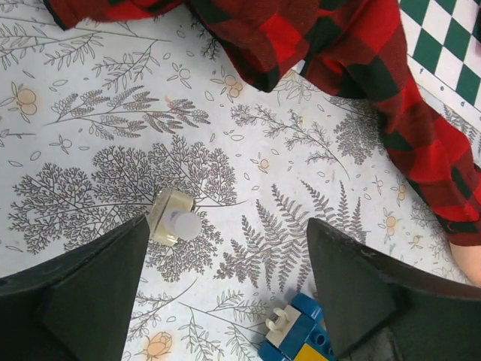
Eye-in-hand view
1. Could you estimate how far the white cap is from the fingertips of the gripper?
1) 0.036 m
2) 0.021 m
1
